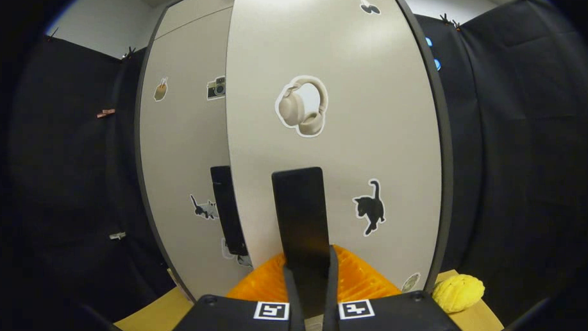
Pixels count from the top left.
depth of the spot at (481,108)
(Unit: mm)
494 millimetres.

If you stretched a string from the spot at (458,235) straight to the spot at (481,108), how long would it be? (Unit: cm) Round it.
56 centimetres.

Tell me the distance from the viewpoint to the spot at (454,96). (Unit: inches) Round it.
21 inches.

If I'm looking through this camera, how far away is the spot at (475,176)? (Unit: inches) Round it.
21 inches.

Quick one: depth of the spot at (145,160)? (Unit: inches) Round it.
11 inches.

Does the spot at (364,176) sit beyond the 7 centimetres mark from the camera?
Yes.

